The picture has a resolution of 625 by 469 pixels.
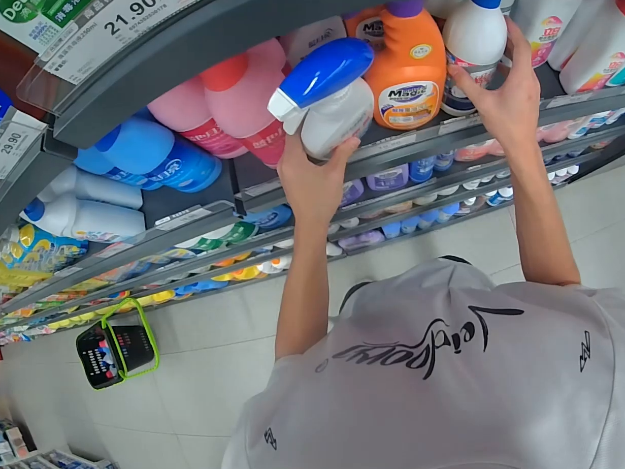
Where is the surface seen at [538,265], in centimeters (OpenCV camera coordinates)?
(30.2, 4.2, 33.8)

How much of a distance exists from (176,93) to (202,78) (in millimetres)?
39

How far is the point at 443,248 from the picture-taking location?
59.84 inches

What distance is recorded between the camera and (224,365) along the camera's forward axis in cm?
161.3

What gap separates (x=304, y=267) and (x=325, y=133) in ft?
0.559

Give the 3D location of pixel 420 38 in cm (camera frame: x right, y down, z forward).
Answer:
(9.9, -18.8, 24.2)

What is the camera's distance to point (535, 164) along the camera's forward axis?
0.276 metres

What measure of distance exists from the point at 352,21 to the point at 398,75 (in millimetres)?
121

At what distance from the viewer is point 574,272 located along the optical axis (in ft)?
1.019

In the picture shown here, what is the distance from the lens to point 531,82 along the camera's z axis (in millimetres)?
234

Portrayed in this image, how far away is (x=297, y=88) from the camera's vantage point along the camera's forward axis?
0.637 ft

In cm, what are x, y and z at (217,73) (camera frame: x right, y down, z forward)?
(-9.0, -14.7, 25.1)

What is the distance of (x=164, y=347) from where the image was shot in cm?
186.8

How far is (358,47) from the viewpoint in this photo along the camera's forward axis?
20.5 centimetres

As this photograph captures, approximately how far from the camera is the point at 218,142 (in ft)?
1.354
